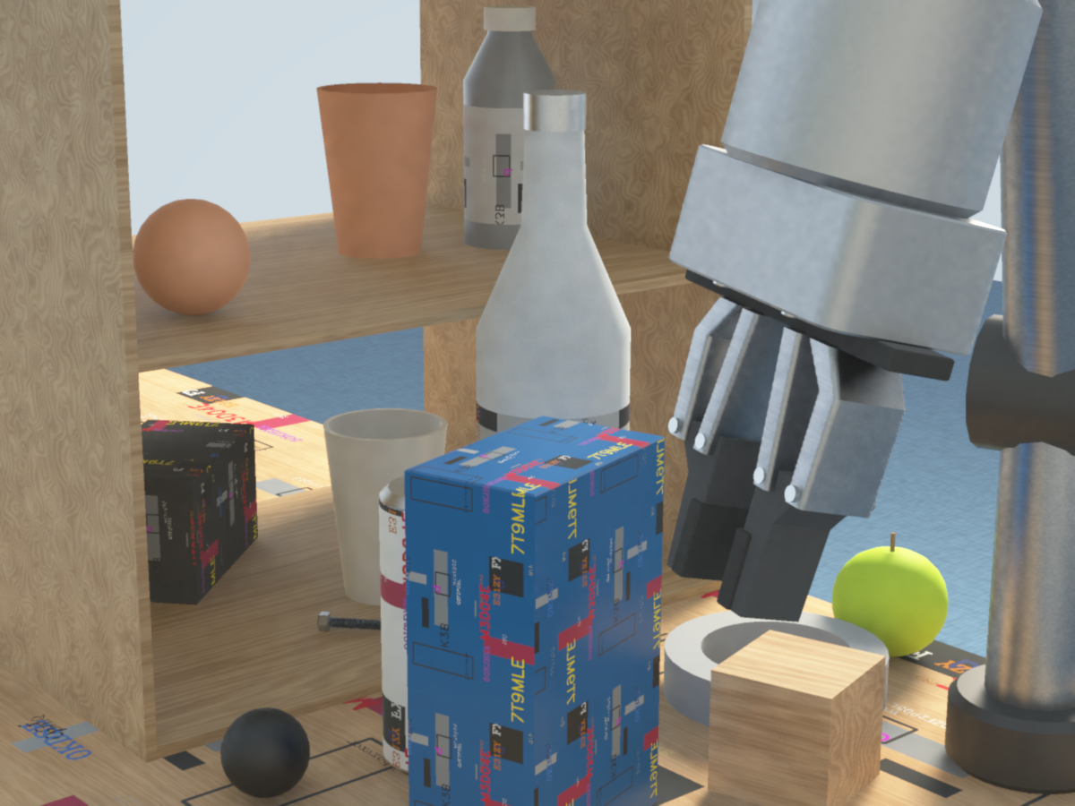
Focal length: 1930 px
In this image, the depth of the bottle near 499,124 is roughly 111 cm.
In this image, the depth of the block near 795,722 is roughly 84 cm.
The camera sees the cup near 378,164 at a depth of 108 cm.
